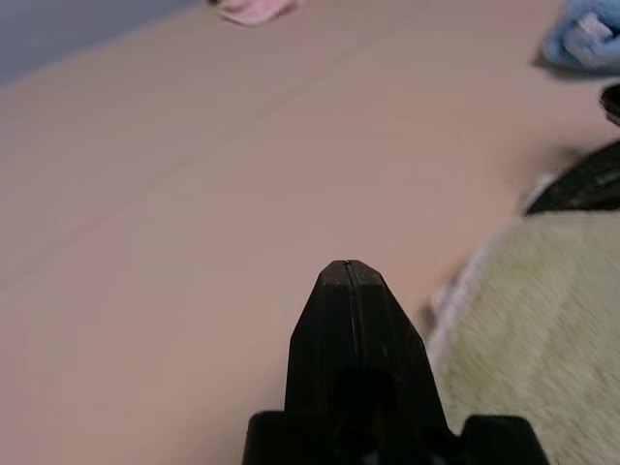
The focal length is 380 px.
Does the spot at (259,305) lie farther from the camera than the spot at (573,382)?
Yes.
how far away is the spot at (290,283) from the camera in this shot
20.4 centimetres.
i need the depth for the spot at (486,191)
22.5 centimetres.
Which of these is closer to the viewer: the spot at (57,213) or the spot at (545,188)?
The spot at (545,188).
Where along the depth axis is the spot at (489,185), counting from the camera?
22.8 centimetres.
